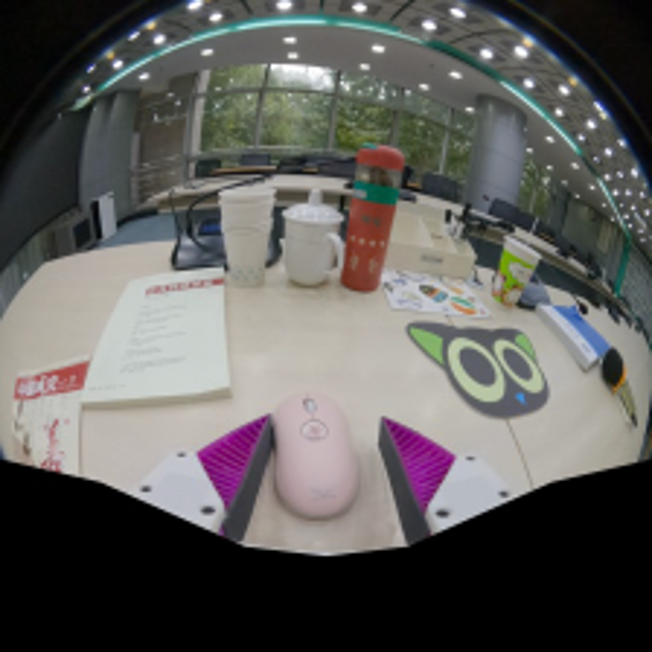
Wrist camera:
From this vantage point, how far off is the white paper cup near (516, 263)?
35.9 cm.
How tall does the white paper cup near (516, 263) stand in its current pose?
12.7 cm.
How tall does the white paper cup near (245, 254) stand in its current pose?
8.1 cm.
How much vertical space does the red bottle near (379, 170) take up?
21.0 cm.
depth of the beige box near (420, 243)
48.4 cm.
